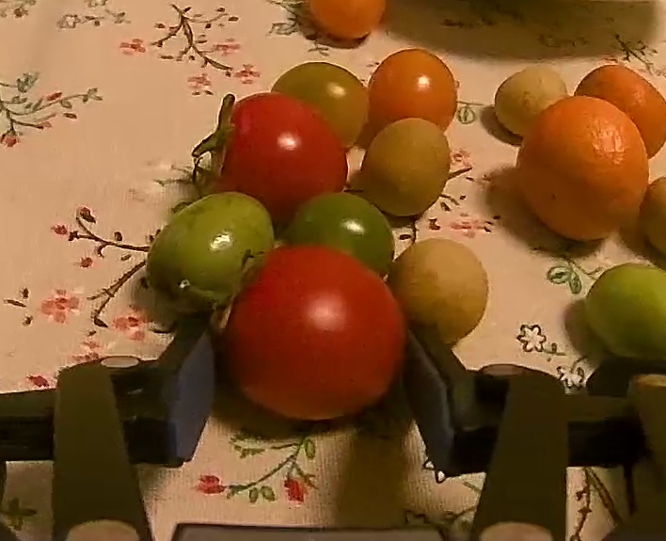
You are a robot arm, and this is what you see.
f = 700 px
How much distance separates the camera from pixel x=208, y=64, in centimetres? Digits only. 24.6
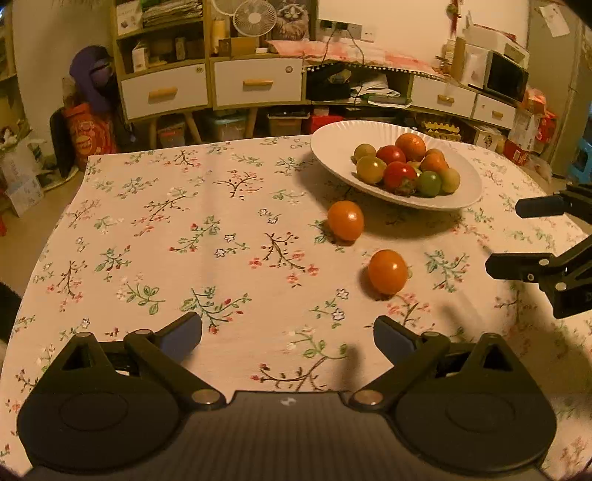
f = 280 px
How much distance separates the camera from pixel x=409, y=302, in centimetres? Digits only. 19.3
